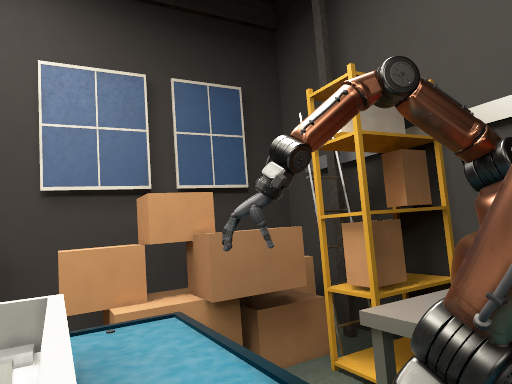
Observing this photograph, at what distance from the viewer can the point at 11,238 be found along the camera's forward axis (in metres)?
3.45

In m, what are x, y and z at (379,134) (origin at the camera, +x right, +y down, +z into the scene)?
(0.914, -0.425, 2.689)

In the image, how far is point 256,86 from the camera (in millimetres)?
4998

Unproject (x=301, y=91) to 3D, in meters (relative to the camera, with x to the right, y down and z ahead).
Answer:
(0.594, -1.311, 4.742)

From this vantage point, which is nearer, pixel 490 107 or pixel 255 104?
pixel 490 107

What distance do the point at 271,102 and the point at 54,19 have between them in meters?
2.72

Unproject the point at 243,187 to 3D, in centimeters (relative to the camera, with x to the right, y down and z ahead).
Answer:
(-16.0, -5.8, 464.8)

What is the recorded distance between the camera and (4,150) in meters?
3.51

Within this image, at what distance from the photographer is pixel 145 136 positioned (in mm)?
4121

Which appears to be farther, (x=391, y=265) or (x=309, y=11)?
(x=309, y=11)

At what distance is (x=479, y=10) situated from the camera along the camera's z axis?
2755mm

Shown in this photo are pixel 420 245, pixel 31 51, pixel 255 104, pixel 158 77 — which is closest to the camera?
pixel 420 245

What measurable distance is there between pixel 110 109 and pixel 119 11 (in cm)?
121.3

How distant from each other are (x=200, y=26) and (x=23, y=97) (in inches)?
89.15

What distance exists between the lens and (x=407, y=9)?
3.31m

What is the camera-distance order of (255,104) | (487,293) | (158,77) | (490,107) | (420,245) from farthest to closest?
(255,104)
(158,77)
(420,245)
(490,107)
(487,293)

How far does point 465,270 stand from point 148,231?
2.76 meters

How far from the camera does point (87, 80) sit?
3.89m

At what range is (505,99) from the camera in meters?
2.55

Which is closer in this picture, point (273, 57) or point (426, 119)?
point (426, 119)

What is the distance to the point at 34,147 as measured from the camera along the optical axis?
11.923ft

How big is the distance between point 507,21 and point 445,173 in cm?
116.5

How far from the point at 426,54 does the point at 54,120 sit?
3.60 m
